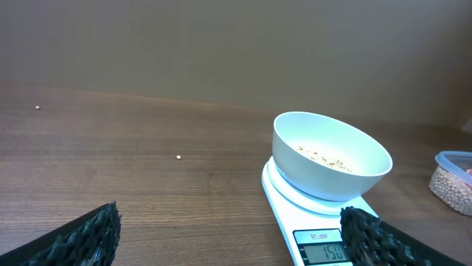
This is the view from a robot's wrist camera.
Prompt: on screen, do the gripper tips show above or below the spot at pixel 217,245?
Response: Above

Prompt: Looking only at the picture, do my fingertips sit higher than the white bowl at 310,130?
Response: No

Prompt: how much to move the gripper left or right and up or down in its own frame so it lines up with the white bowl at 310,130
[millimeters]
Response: Right: 130 millimeters; down: 108 millimeters

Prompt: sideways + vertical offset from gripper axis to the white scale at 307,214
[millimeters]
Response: Right: 93 millimeters; down: 161 millimeters

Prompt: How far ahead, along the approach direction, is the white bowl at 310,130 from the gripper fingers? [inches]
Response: Approximately 12.2 inches

